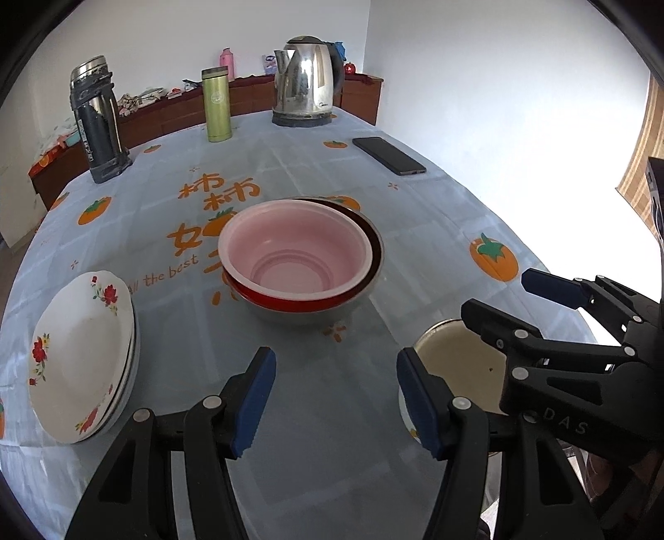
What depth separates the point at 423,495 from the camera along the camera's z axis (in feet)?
0.438

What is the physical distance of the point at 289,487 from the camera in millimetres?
136

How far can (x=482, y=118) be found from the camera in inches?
46.25

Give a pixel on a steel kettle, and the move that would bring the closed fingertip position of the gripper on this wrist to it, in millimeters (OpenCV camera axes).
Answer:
(309,83), offset (-60, -522, 340)

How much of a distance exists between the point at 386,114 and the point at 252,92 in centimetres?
126.1

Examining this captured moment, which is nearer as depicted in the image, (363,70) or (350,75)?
(350,75)

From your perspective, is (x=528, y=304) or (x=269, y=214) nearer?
(x=269, y=214)

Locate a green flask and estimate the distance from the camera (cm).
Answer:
[218,104], 40.9 cm

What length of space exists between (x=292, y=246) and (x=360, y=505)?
22.6cm

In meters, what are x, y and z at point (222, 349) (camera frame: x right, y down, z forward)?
(-0.095, 0.053, 0.196)

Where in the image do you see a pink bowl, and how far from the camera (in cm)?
[297, 254], 23.9 cm

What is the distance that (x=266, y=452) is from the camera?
0.151 metres

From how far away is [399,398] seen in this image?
179 millimetres

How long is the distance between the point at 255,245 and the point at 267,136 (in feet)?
1.378

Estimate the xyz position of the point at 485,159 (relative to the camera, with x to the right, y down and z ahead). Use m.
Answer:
(0.982, -0.828, 1.304)

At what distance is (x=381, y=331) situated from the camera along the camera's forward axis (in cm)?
22.0

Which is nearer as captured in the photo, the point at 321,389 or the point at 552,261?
the point at 321,389

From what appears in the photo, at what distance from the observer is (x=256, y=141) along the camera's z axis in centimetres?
46.8

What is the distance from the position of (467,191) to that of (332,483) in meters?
0.478

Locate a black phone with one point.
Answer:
[388,156]

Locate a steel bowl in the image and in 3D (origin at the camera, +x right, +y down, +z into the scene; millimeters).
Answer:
(316, 316), at (-12, 20, 163)

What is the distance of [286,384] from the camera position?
0.607 ft

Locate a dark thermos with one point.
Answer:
(98, 121)
